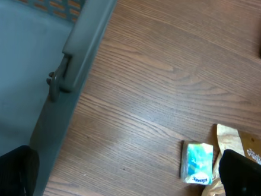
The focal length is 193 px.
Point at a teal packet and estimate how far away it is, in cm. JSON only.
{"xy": [198, 162], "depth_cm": 35.1}
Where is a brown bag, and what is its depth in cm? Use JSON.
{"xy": [245, 148], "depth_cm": 35.9}
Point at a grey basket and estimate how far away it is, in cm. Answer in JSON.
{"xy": [8, 59], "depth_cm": 34.0}
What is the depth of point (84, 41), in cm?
10.6
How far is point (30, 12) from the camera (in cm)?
35.3
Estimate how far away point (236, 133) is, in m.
0.38
